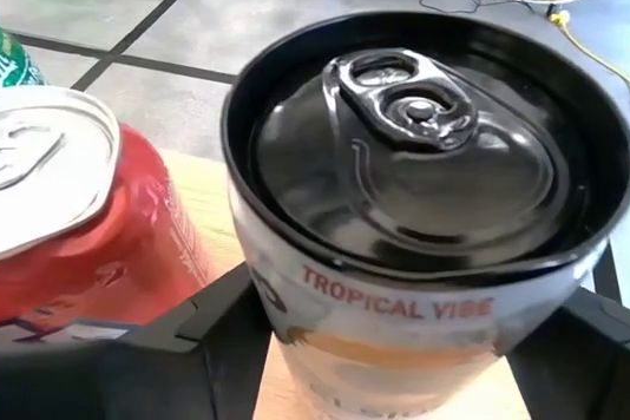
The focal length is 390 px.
From where the fingers are now, what move reaches the red can near (x=72, y=233)? Give all three directions. No need to be exact. Answer in a sentence.
Travel 7 cm left, 2 cm up and 2 cm back.
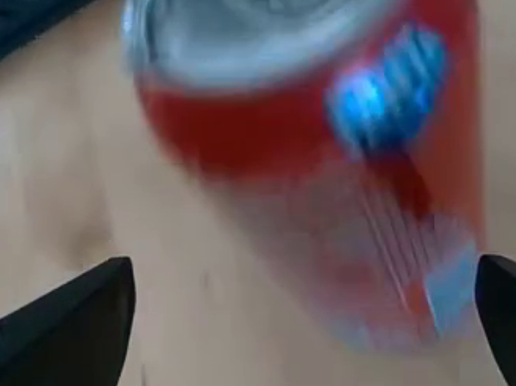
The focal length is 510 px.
From where the fingers are now, what move reaches the can near (x=306, y=116)? Give all three directions. No need to be exact. Answer in a sentence.
Travel 0 cm left, 4 cm up and 1 cm back.
